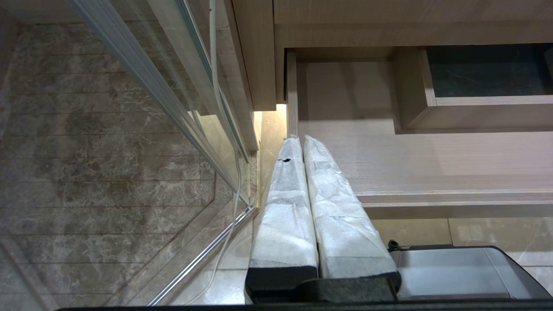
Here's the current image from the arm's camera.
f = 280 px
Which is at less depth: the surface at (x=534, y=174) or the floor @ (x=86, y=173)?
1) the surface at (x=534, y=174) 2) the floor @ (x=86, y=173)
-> 1
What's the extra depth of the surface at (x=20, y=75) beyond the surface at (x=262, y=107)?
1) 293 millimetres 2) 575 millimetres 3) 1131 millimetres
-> 1
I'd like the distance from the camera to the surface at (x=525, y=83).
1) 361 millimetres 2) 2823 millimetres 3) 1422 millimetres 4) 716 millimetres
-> 4
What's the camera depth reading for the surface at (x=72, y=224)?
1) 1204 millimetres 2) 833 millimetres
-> 2
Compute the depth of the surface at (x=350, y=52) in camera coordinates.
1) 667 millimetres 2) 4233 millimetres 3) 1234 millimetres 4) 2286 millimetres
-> 1
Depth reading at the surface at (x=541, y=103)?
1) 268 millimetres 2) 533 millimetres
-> 2
